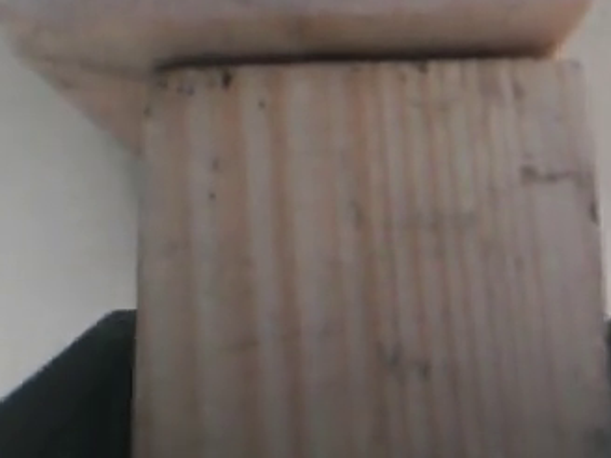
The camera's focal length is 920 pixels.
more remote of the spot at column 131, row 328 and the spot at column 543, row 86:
the spot at column 131, row 328
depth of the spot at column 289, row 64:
0.094 metres
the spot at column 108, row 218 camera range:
0.153 metres
